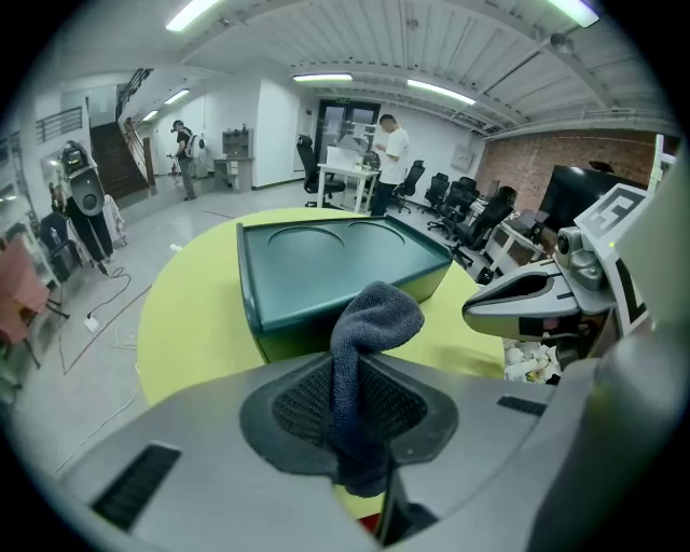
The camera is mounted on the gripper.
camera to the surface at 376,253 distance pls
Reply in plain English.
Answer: Around 18 cm.
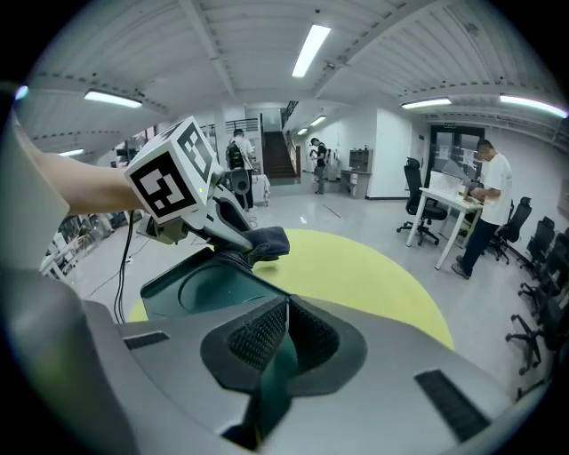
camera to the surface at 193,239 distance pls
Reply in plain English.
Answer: Around 189 cm.
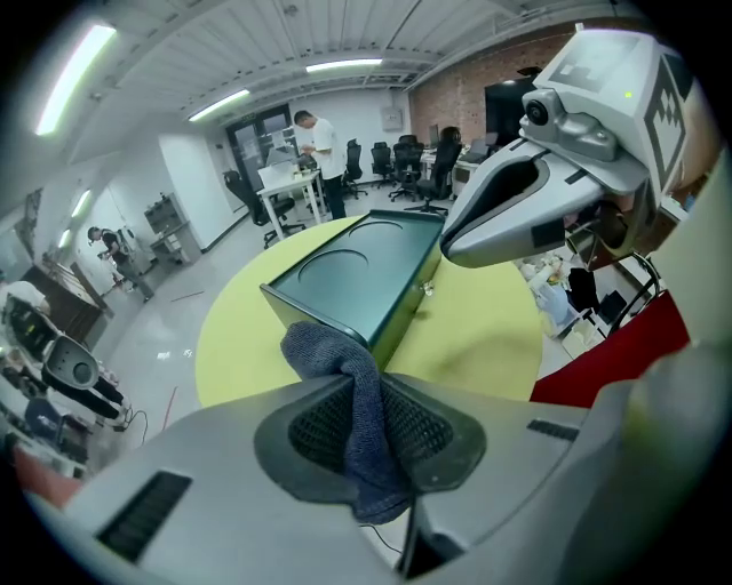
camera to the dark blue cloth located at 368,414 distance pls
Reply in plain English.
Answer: Around 9 cm.
